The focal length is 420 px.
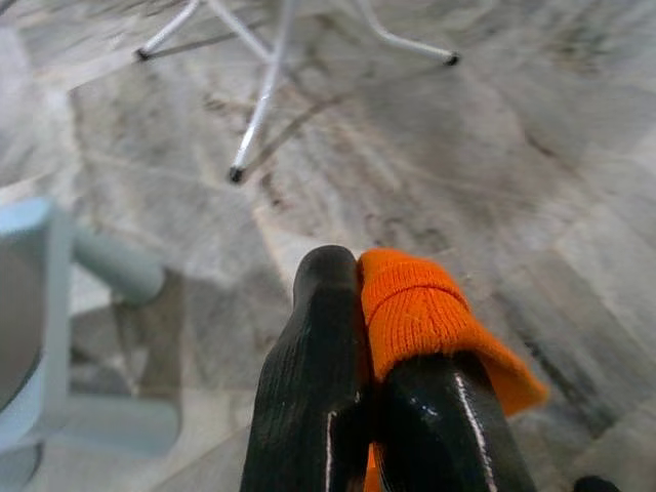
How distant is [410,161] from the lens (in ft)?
2.835

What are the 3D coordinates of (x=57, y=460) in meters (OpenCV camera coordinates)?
(-0.414, 0.326, 0.634)

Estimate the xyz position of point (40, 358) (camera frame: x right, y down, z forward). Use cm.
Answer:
(-30.6, 11.9, 43.9)

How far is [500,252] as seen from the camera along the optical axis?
773 millimetres

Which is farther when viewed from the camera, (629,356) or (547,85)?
(547,85)

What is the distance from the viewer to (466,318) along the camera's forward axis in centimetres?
6.2

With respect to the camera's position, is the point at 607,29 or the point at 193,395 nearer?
the point at 193,395

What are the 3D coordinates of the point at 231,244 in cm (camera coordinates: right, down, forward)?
(-18.9, -0.3, 79.3)

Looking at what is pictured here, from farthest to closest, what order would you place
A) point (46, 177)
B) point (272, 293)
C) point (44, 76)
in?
point (44, 76) > point (46, 177) > point (272, 293)

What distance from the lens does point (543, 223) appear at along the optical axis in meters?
0.797

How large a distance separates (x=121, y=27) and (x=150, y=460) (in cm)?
106.7

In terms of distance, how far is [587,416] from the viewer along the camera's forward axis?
2.069 ft

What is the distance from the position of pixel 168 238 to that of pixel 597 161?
0.871 metres

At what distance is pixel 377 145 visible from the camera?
885 millimetres

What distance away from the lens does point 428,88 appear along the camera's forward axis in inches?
37.19

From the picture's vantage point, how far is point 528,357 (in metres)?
0.675

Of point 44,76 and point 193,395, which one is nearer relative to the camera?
point 193,395

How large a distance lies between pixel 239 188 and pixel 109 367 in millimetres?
400

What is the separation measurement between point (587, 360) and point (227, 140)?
794mm

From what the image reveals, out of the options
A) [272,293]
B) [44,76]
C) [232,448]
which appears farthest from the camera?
[44,76]

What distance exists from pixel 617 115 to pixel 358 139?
0.555 m

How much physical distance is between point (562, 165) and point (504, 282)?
0.976ft

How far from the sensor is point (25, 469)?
2.029ft
